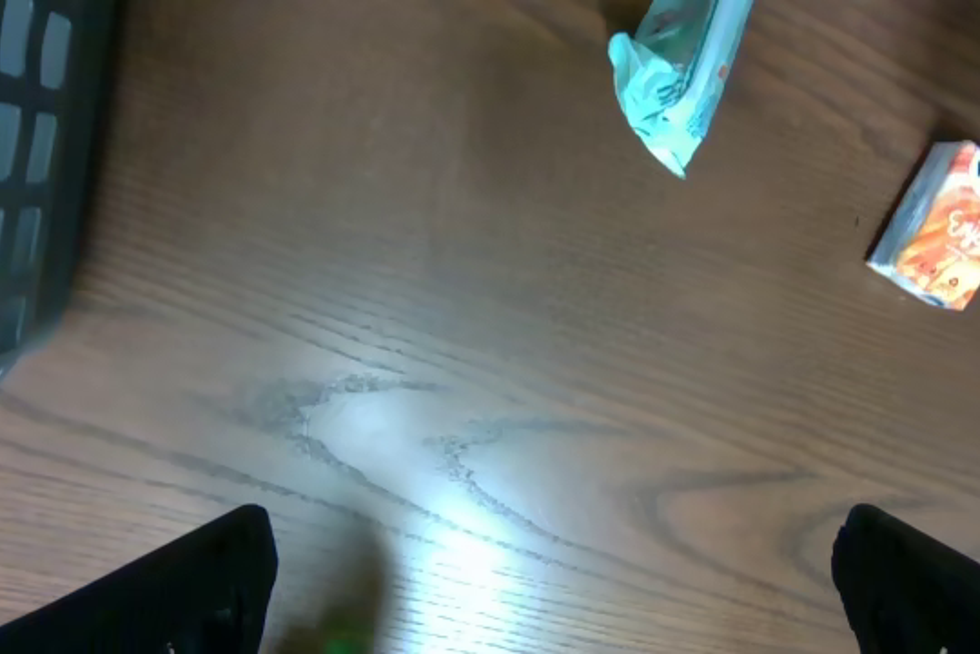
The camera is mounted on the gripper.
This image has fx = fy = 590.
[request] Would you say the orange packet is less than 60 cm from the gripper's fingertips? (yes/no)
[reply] yes
